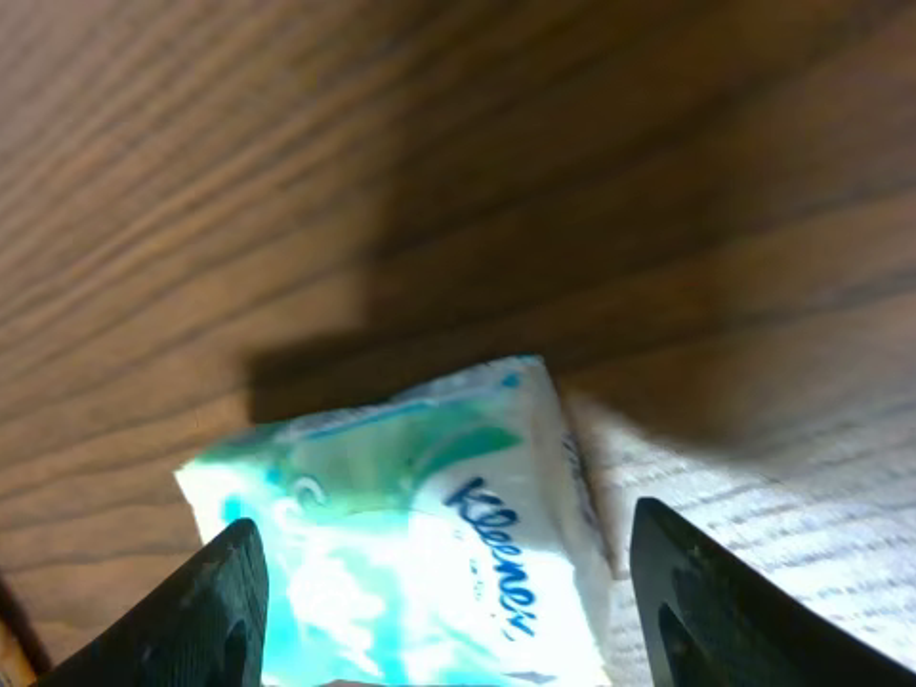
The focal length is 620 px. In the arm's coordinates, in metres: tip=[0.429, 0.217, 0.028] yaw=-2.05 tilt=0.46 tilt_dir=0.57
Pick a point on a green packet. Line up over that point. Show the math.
Green packet: pixel (415, 502)
Spot straight below the gripper: (441, 556)
Gap right in the picture ≈ -0.004 m
Gap up in the picture ≈ 0.008 m
Picture right, in the arm's axes = (cos(yaw), sin(yaw)) = (cos(-2.05), sin(-2.05)) = (-0.461, -0.887)
Picture up, in the arm's axes = (-sin(yaw), cos(yaw)) = (0.887, -0.461)
Move = gap right · picture right + gap up · picture up = -0.004 · (-0.461, -0.887) + 0.008 · (0.887, -0.461) = (0.009, 0.000) m
New position = tip + move = (0.429, 0.217) + (0.009, 0.000) = (0.438, 0.217) m
Length of the move = √(0.009² + 0.000²) = 0.009 m
Lined up already (within 0.02 m)? 0.009 < 0.02, so yes
